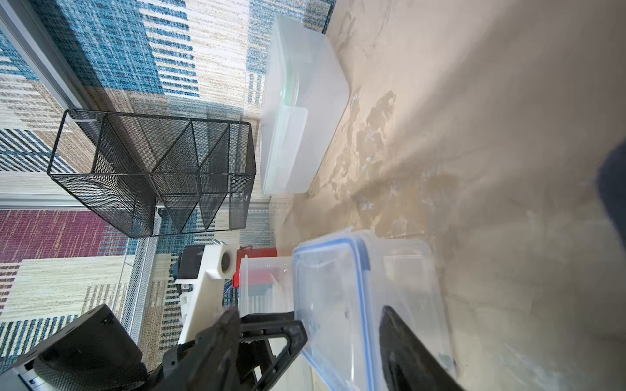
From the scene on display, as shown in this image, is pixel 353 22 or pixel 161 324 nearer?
pixel 353 22

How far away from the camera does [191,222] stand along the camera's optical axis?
76.2 cm

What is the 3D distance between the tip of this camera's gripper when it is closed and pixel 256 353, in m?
0.122

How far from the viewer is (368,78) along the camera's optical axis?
20.6 cm

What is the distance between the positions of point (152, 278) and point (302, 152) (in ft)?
2.177

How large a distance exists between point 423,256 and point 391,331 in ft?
0.244

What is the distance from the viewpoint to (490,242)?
10.5 cm

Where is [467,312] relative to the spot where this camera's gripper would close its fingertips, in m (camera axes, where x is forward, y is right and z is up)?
(0.020, 0.082, -0.008)

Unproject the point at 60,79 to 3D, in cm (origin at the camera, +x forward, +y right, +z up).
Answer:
(32.4, -36.7, 15.8)

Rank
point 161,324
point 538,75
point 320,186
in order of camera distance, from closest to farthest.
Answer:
point 538,75 → point 320,186 → point 161,324

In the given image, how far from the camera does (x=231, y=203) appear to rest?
513 mm

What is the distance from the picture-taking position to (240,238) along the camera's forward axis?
791mm

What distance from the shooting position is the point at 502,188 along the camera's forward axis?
101 mm

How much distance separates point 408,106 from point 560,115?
84 millimetres

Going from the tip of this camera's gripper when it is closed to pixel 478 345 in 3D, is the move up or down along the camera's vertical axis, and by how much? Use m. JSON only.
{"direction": "down", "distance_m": 0.020}

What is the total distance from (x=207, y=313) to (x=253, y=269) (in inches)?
6.04

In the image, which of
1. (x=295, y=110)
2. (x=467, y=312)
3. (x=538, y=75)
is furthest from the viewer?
(x=295, y=110)

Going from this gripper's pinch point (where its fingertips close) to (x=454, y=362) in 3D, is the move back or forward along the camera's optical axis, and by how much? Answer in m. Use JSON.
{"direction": "forward", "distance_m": 0.025}

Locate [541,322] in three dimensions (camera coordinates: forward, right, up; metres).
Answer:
(0.087, 0.092, -0.048)

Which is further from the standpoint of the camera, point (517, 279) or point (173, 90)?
point (173, 90)

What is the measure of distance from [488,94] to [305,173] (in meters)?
0.224

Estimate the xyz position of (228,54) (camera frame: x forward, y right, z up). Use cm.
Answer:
(36.7, -13.5, 21.6)

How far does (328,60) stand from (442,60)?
135 millimetres

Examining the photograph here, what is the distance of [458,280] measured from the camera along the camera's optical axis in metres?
0.120

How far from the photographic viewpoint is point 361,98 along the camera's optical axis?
0.708 feet

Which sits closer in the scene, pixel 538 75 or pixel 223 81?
pixel 538 75

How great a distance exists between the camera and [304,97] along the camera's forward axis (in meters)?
0.214
